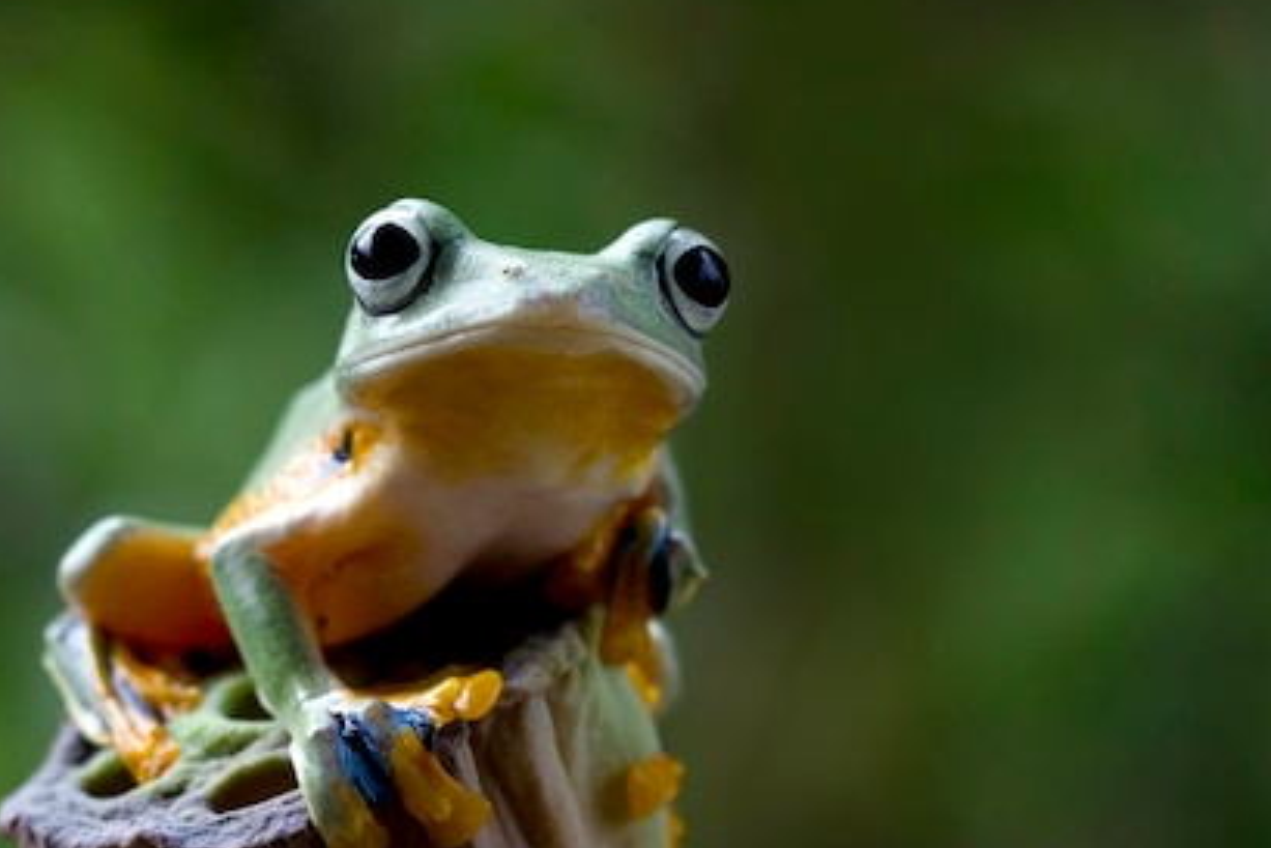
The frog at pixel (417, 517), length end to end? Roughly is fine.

57 millimeters

